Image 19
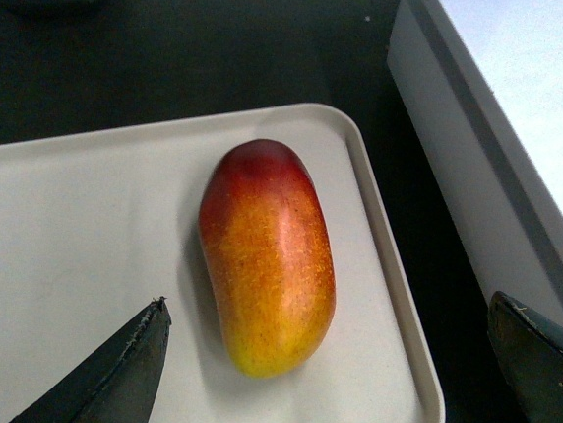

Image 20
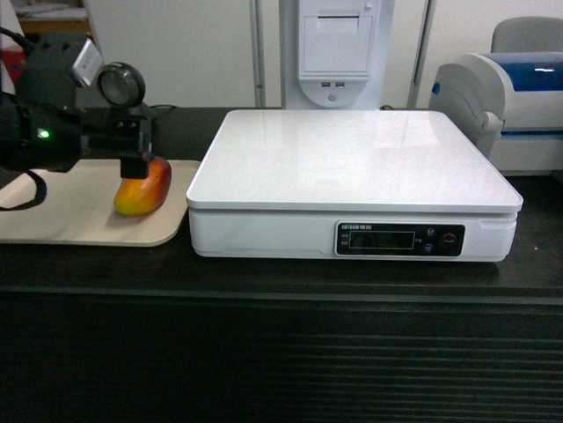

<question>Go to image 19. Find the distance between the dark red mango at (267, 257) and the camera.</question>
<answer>About 165 mm.</answer>
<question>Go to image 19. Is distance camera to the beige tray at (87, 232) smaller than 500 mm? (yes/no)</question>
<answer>Yes.</answer>
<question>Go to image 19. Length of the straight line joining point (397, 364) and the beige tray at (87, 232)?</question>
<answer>About 188 mm.</answer>
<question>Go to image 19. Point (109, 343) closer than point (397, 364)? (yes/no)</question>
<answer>Yes.</answer>
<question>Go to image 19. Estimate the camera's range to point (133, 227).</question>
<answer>About 235 mm.</answer>
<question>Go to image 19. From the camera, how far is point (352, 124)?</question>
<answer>About 252 mm.</answer>
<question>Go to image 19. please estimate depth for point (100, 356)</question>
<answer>About 78 mm.</answer>
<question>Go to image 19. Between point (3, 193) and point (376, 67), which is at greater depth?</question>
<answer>Point (376, 67).</answer>
